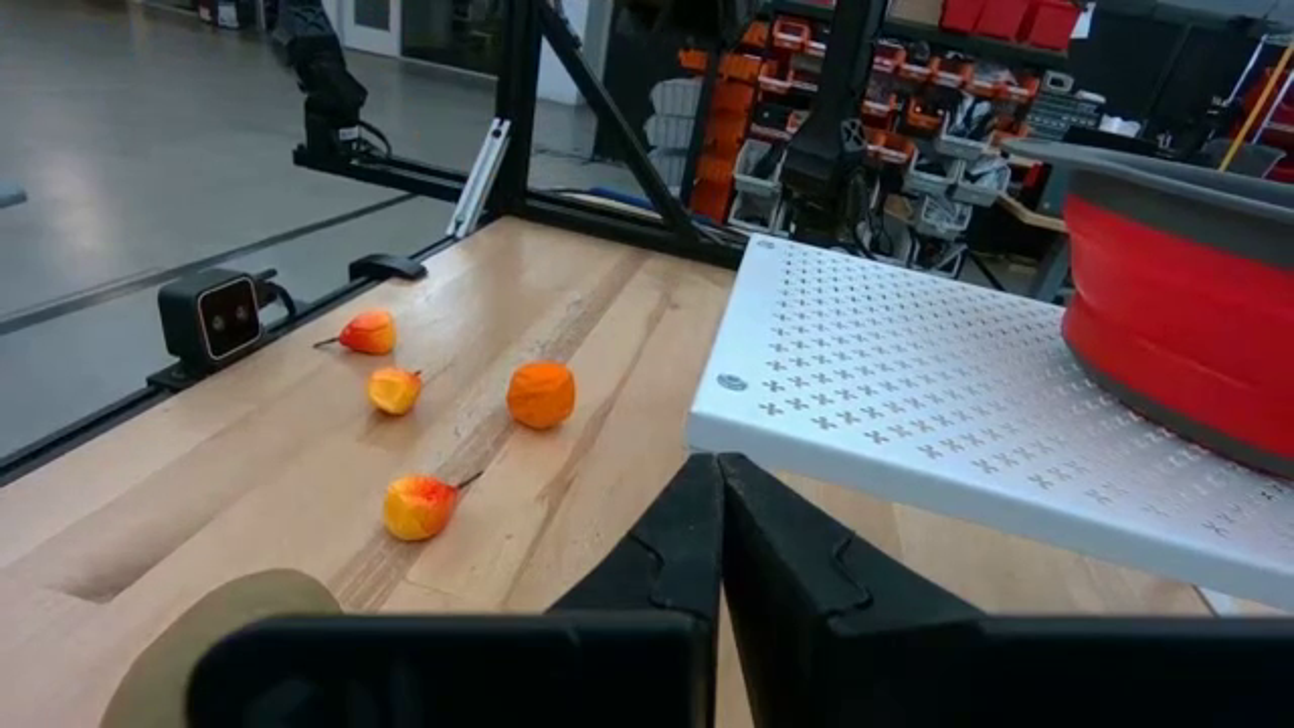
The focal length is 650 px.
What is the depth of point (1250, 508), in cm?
19.4
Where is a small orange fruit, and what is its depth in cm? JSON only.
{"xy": [540, 391], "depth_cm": 39.1}
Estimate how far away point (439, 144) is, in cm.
350.5
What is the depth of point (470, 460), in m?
0.369
